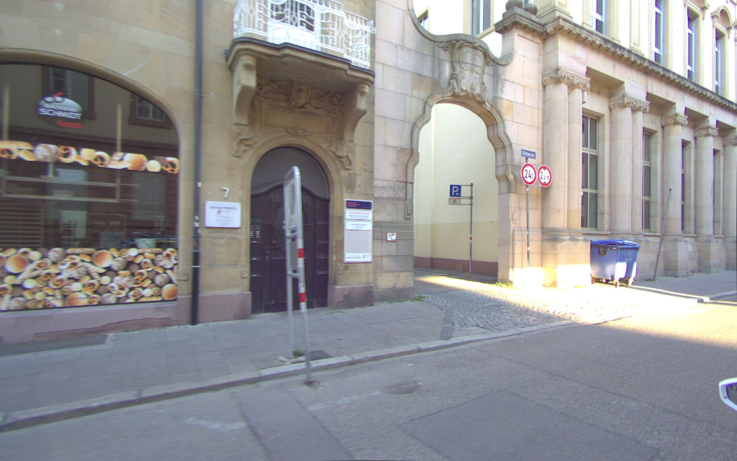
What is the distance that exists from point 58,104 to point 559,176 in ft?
36.7

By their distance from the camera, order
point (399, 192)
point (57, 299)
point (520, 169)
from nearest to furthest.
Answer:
point (57, 299), point (399, 192), point (520, 169)

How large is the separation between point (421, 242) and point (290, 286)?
11584 mm

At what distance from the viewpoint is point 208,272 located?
6.12m

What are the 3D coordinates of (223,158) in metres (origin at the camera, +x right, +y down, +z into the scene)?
(-2.44, -1.19, 6.23)

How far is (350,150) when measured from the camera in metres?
7.50

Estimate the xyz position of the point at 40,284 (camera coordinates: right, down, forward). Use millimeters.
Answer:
(-4582, 683, 5242)

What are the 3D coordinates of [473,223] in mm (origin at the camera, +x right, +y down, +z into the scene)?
(3590, -319, 13229)

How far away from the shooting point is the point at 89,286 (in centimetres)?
545

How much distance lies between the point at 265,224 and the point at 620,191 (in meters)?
11.9

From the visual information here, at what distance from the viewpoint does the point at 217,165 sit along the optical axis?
6.17 m

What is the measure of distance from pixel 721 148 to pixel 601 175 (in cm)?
1016

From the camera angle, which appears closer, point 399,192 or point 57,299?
point 57,299

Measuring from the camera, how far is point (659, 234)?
1476cm

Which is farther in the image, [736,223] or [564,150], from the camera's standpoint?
[736,223]

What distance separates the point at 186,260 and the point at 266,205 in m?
1.67

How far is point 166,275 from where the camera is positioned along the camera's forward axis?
6.03 m

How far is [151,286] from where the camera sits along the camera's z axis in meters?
5.89

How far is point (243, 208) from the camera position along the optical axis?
6484 mm

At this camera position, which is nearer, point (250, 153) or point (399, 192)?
point (250, 153)

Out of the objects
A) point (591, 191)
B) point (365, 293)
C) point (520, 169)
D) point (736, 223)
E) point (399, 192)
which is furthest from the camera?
point (736, 223)

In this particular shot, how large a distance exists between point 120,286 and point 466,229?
1073 centimetres

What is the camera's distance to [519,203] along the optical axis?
10716mm
